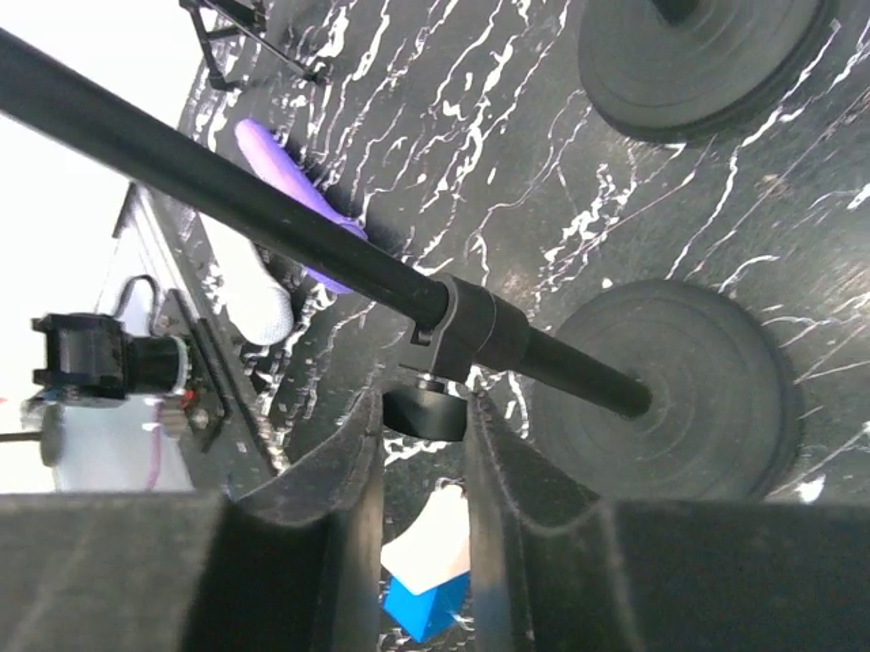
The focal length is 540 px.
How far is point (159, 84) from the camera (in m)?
0.659
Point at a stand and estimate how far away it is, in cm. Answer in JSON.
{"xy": [672, 68], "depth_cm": 23.9}
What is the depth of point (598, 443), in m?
0.243
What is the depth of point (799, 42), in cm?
21.1
